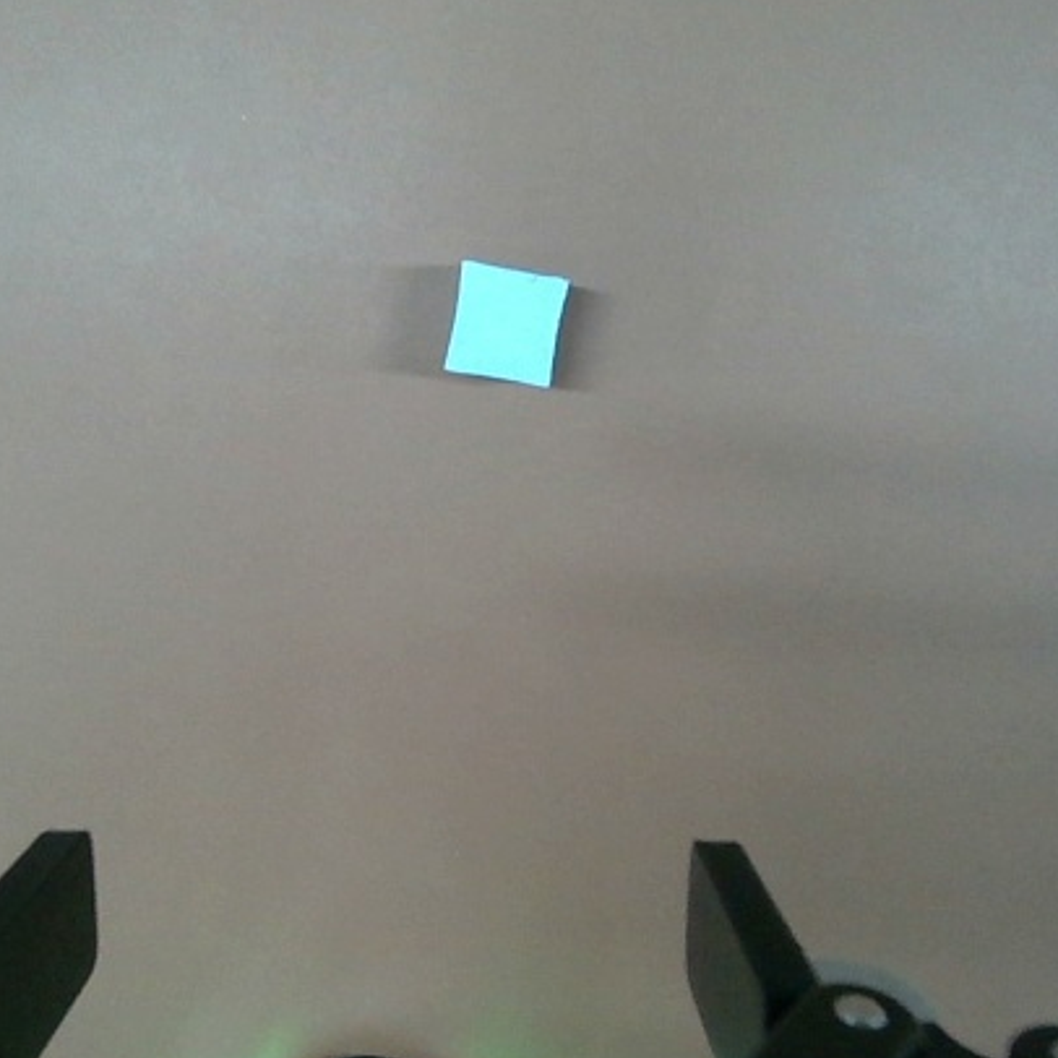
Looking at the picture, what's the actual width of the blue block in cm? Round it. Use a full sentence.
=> In reality, the blue block is 5 centimeters wide.
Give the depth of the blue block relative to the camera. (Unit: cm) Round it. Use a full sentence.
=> In this image, the depth of the blue block is roughly 55 centimeters.
